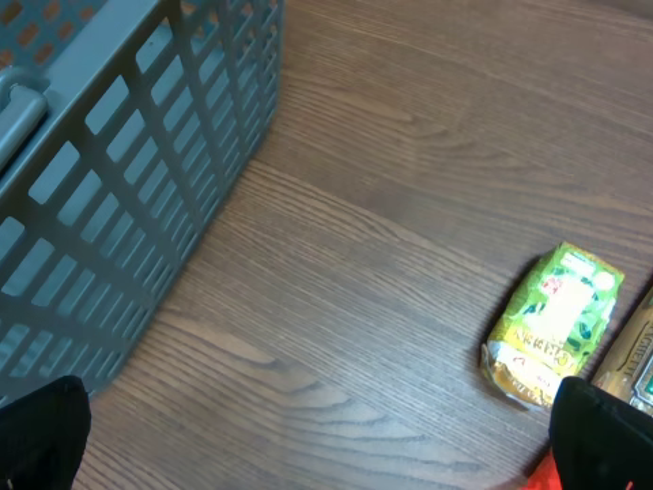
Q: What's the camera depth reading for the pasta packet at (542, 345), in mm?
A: 345 millimetres.
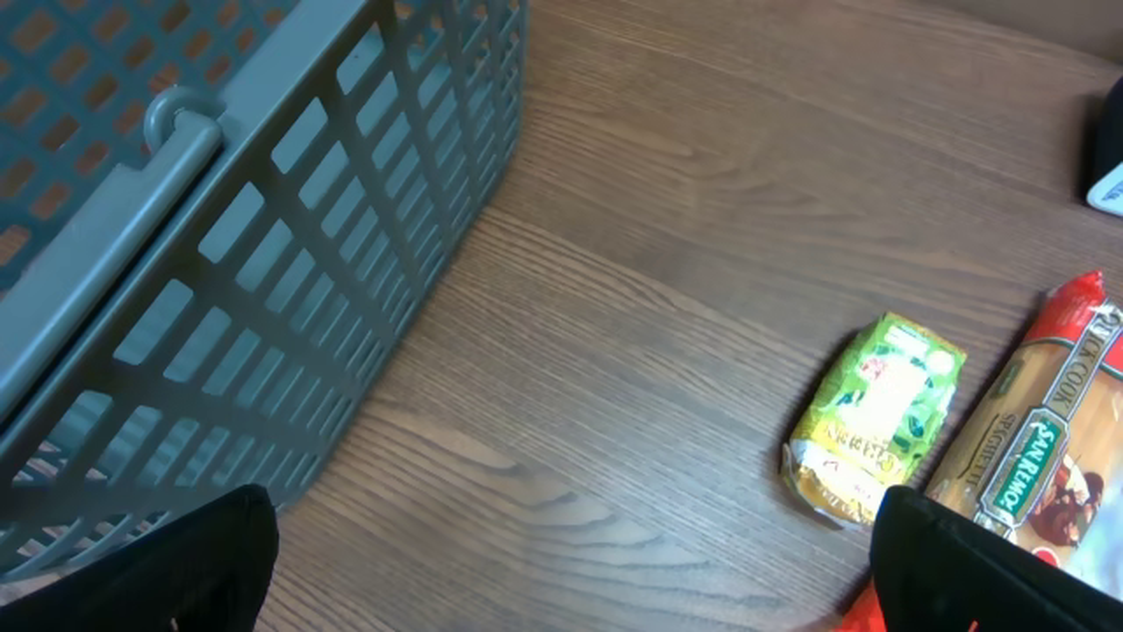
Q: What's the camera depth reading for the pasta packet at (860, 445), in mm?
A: 345 millimetres.
